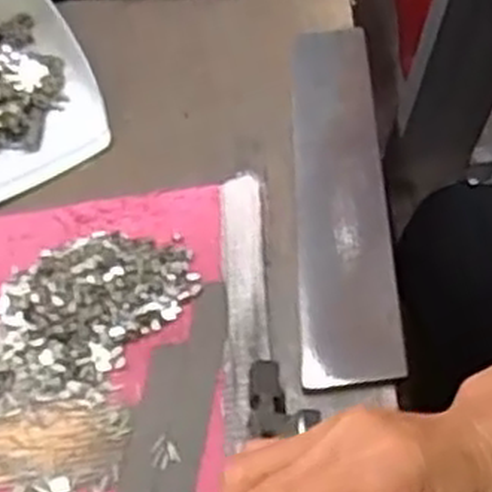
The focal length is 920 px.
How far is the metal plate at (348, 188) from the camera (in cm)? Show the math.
Edges: (337, 29), (353, 386)
True size ≈ 19.8 cm
Apparent size = sqrt((353 - 337)^2 + (386 - 29)^2) = 357 px
Distance from the camera = focal length * true size / apparent size = 920 * 19.8 / 357 = 51.0 cm
